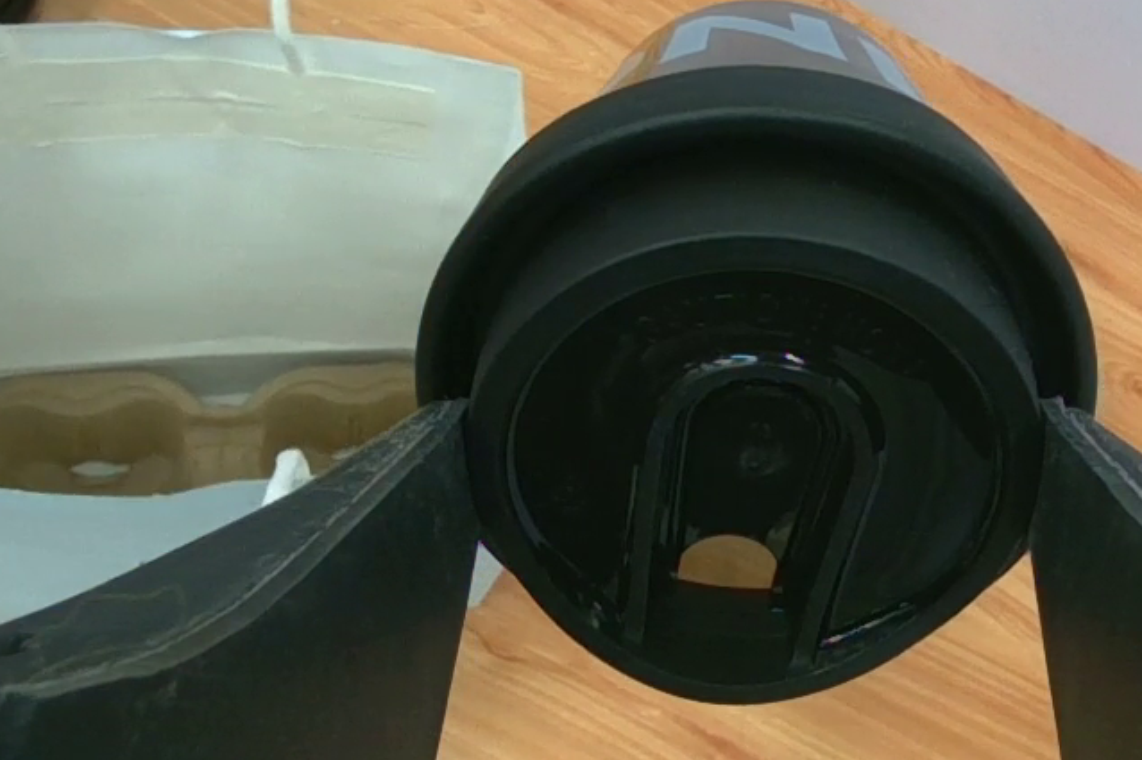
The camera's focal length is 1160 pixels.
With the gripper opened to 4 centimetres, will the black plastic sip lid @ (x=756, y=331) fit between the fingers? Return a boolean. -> False
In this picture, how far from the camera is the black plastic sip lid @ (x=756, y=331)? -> 13.6 centimetres.
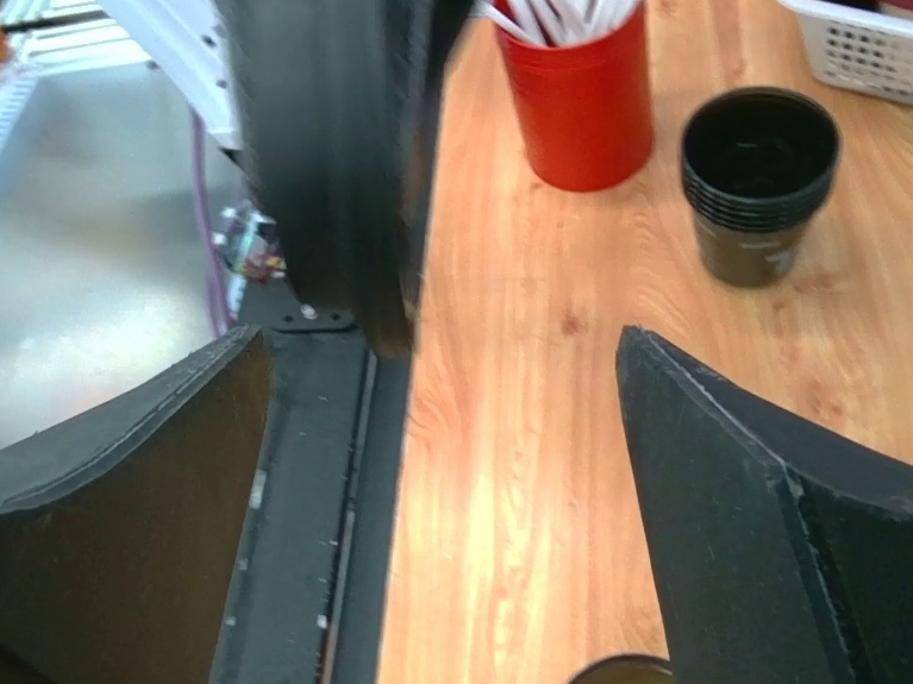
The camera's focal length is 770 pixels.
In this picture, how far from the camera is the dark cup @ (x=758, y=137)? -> 49.2 centimetres.
